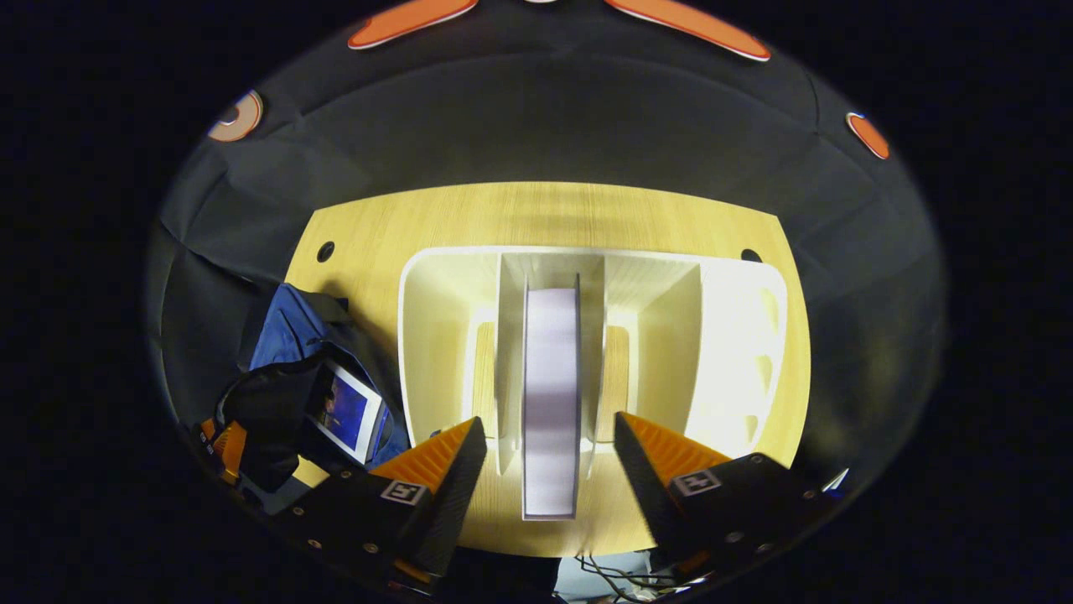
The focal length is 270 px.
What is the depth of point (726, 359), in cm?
18.7
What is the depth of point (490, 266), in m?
0.223
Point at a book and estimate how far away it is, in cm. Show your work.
Pixel: (550, 395)
Edges: (523, 396), (580, 397)
Size in the image = sqrt((580 - 523)**2 + (397 - 396)**2) = 57 px
True size ~ 2.9 cm
Depth = focal length * true size / size in the image = 270 * 2.9 / 57 = 13.7 cm
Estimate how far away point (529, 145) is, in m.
0.304
